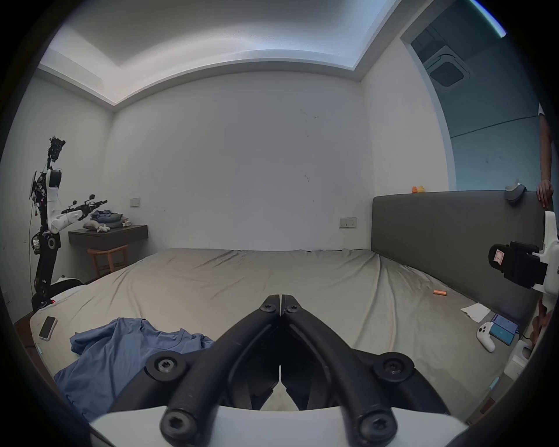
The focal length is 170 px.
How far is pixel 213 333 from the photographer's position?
43.1 cm

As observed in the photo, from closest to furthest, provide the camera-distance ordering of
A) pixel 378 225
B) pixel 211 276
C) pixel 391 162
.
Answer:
pixel 211 276
pixel 391 162
pixel 378 225

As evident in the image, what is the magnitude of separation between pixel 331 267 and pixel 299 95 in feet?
5.149

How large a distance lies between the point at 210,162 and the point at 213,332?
1.331 m

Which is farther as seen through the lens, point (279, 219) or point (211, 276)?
point (279, 219)

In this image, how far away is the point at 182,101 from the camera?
48.41 inches

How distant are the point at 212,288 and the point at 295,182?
1045mm

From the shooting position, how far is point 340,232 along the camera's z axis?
1.440 metres

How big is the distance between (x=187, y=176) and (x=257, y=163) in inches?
26.06

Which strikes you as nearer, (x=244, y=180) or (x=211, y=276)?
(x=211, y=276)

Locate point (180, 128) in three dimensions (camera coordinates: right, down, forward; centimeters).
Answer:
(-97.5, -94.3, 127.0)

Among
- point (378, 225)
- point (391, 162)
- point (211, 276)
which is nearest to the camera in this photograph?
point (211, 276)

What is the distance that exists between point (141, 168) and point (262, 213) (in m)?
1.408

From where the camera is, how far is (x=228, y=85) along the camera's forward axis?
124.3 cm

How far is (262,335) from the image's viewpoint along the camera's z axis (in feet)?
0.226

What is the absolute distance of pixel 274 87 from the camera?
1.271 meters

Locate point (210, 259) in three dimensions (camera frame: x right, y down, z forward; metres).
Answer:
(-0.520, 0.259, 1.149)

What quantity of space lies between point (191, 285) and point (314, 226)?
3.483 ft

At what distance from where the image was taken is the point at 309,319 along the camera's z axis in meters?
0.076

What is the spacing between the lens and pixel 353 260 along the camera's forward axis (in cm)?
113.2

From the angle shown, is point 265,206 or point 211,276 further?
point 265,206

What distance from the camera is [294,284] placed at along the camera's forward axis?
31.73 inches

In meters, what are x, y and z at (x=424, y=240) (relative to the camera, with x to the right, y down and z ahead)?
(0.870, 0.096, 0.752)
